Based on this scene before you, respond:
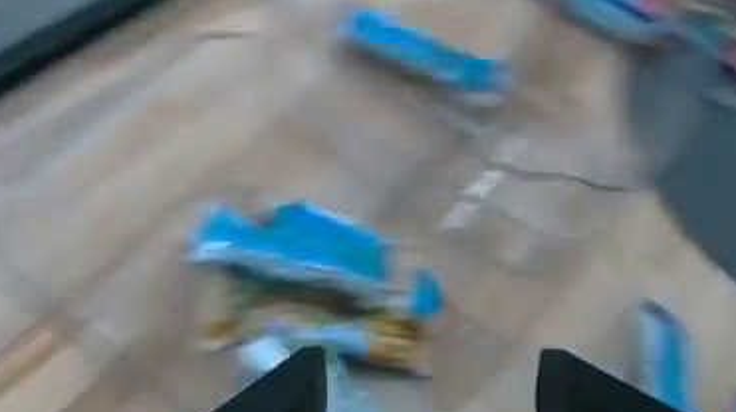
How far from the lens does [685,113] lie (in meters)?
0.477

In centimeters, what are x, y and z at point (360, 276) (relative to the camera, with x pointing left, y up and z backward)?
(0.4, -3.6, -32.7)

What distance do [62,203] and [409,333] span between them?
0.686 feet

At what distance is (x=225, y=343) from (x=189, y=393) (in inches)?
1.58

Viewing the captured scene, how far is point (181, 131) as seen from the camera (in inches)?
15.95

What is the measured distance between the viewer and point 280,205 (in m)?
0.380

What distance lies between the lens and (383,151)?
419 mm

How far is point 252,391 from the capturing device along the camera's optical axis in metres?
0.085

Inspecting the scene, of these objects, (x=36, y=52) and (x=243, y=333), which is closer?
(x=243, y=333)

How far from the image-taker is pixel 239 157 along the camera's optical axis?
1.314 ft

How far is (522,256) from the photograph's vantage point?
1.278ft

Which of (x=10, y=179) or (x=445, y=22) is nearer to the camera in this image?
(x=10, y=179)

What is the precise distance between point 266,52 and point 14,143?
16.9cm

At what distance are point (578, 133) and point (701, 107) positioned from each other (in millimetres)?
109

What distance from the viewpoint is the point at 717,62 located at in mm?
513

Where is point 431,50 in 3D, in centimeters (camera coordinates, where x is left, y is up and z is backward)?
(-4.5, 10.9, -46.7)

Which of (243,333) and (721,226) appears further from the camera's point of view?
(721,226)

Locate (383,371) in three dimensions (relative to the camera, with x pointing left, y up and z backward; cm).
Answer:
(-0.8, -8.8, -33.6)

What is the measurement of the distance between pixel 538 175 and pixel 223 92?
214mm

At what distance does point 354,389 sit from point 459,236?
13.7cm

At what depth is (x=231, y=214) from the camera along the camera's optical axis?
0.333 m
